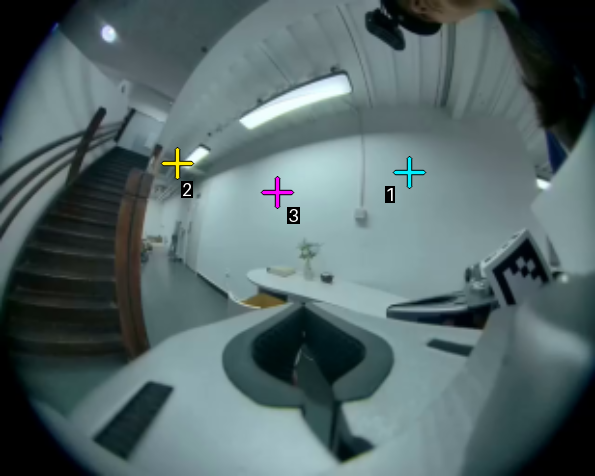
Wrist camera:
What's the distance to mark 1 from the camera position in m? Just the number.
0.95
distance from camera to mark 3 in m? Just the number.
1.60
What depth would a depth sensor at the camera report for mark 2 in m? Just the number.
2.38
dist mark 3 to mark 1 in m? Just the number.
1.36
